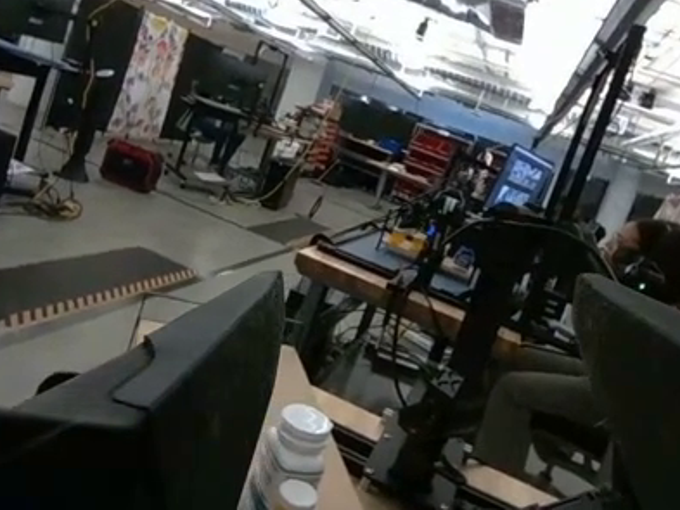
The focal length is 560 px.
Lining up the fingers on the small white bottle at [295, 439] means moving them 80 millimetres left and 245 millimetres down.
In the gripper's forward direction, the gap from the tips to the small white bottle at [295, 439] measures 226 millimetres.
